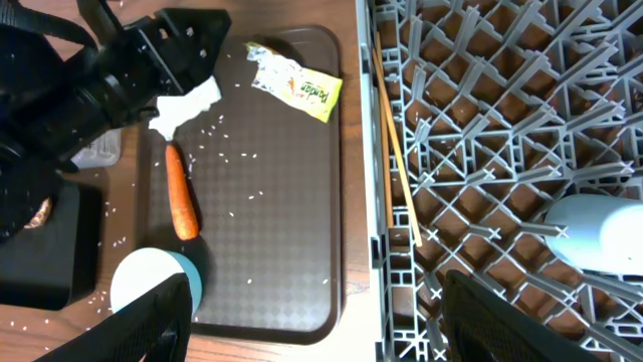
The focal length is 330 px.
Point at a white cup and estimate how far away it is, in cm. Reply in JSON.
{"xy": [598, 231], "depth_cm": 25.9}
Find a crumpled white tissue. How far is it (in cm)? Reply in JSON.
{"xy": [188, 105], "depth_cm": 46.4}
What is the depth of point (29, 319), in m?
0.51
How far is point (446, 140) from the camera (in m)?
0.38
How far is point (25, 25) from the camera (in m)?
0.20
